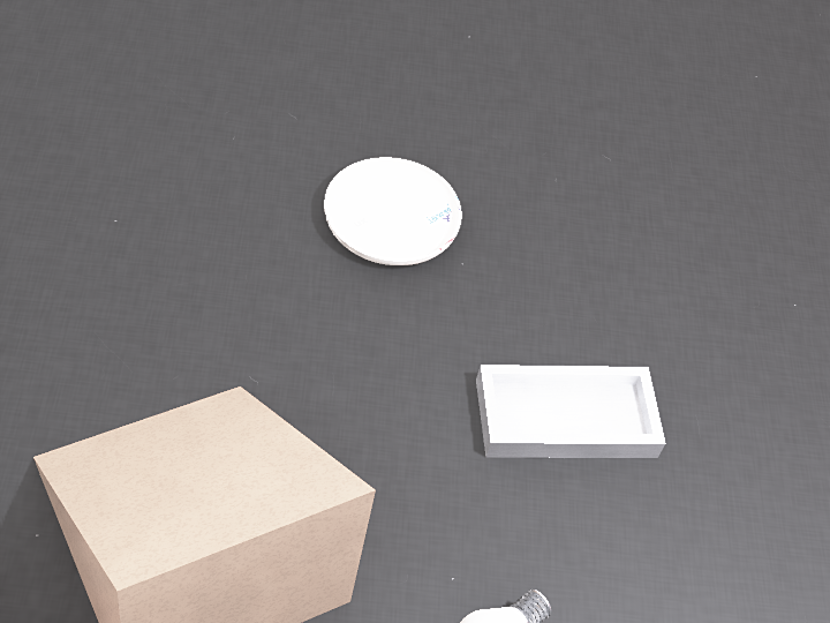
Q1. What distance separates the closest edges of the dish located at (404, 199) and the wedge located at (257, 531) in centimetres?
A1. approx. 10 centimetres

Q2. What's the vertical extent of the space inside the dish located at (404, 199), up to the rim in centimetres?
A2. approx. 1 centimetre

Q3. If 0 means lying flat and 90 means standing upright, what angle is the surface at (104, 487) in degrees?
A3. approx. 39 deg

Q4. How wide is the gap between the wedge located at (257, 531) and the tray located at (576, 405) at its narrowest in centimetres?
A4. approx. 9 centimetres

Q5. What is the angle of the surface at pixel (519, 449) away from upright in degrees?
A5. approx. 1 deg

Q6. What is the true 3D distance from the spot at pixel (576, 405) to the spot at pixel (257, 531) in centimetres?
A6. approx. 21 centimetres

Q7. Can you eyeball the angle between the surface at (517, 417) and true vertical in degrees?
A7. approx. 90 deg

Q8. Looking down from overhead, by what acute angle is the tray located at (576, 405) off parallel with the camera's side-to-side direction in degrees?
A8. approx. 5 deg

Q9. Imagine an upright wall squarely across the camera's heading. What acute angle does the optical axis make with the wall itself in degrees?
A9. approx. 38 deg

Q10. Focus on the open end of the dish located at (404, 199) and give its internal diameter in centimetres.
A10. approx. 7 centimetres

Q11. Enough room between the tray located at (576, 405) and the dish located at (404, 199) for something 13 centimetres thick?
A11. no

